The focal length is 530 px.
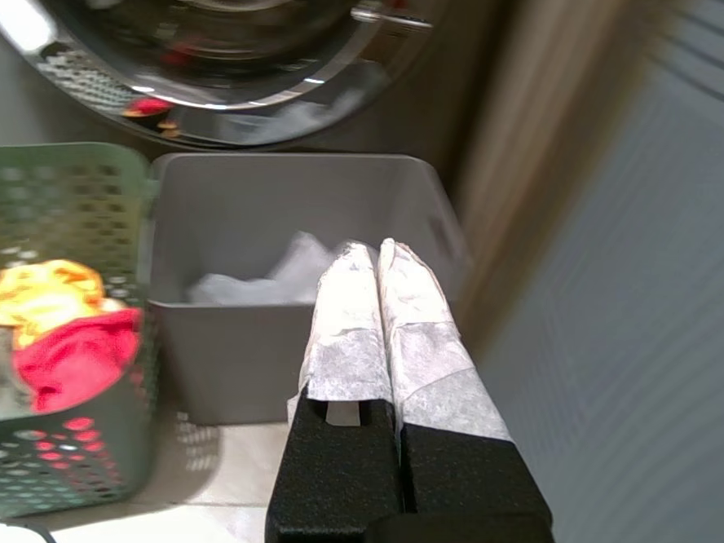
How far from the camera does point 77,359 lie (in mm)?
560

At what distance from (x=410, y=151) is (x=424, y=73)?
0.371ft

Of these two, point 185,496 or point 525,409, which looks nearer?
point 525,409

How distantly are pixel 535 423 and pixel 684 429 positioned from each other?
13.9 centimetres

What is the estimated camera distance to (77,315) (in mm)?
649

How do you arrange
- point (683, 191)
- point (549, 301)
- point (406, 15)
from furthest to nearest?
1. point (406, 15)
2. point (549, 301)
3. point (683, 191)

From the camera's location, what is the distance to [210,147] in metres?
0.699

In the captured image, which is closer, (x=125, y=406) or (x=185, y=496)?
(x=125, y=406)

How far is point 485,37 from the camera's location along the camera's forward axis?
2.126 ft

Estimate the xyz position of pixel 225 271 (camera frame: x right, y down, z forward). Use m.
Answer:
(-0.214, -0.002, 0.811)

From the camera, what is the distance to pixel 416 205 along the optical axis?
0.747m

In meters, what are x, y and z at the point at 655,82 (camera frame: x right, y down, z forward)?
(0.158, -0.102, 0.295)

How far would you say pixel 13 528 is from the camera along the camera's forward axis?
1.947 ft

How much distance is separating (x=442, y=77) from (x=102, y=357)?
0.521 m

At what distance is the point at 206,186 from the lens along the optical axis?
698mm

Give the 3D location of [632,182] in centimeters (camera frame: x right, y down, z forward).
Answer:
(15.2, -5.1, 30.6)

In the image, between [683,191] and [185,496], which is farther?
[185,496]

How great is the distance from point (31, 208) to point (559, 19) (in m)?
0.687

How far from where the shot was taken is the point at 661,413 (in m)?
0.273

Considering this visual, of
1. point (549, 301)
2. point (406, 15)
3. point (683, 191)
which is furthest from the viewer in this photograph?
point (406, 15)

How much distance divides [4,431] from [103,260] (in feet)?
1.258

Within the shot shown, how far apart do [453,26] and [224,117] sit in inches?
11.62

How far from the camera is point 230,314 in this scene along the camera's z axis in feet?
1.733
